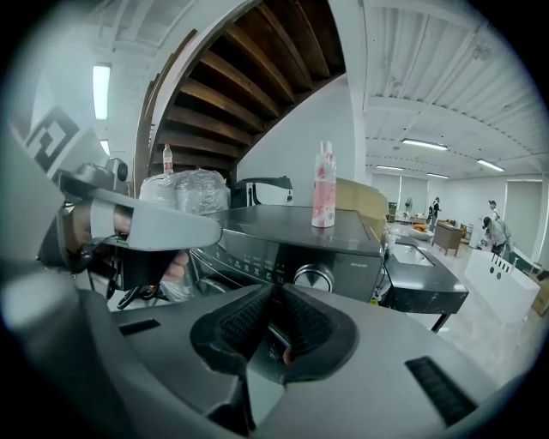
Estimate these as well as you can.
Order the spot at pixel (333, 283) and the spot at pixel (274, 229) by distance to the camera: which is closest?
spot at pixel (333, 283)
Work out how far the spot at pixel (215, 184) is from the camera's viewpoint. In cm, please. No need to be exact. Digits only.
85
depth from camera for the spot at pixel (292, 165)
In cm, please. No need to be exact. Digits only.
159
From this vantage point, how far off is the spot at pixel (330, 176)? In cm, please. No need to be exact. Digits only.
29
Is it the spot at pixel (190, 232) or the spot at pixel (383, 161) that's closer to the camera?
spot at pixel (190, 232)
